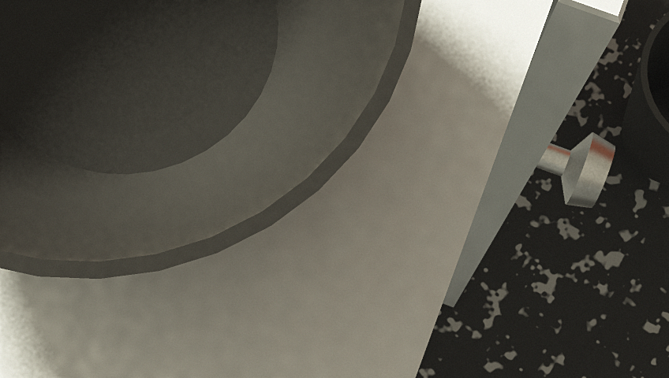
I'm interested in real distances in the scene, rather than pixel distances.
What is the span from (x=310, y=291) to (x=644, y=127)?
37.2cm

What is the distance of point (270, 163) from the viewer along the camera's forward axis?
0.245 metres

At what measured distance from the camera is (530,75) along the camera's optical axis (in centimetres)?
31.4

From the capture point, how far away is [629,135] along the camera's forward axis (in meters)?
0.632

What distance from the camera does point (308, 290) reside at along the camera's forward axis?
0.254m

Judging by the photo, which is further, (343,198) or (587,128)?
(587,128)

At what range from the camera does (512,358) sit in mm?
628

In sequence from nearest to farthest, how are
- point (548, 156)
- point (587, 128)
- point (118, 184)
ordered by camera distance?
1. point (118, 184)
2. point (548, 156)
3. point (587, 128)

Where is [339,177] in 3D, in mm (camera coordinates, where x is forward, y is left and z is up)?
(260, -1, 2)

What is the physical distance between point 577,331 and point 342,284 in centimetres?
39.9

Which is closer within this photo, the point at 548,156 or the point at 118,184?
the point at 118,184

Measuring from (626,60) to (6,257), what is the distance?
504mm

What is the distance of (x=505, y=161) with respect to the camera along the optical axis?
1.262 ft

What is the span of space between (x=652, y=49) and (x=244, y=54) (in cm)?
36.8

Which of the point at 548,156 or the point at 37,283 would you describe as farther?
the point at 548,156

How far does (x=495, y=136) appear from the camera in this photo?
0.262m

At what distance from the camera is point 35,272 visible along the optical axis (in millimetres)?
216

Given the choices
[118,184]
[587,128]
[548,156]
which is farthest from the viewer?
[587,128]

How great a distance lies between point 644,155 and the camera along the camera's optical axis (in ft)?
2.044

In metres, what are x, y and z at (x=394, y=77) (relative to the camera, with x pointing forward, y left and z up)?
(0.225, -0.011, 0.020)

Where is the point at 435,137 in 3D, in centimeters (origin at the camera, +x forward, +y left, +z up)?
(26.2, -2.1, 1.1)

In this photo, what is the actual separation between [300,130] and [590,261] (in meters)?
0.419

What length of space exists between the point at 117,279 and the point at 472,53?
0.087m
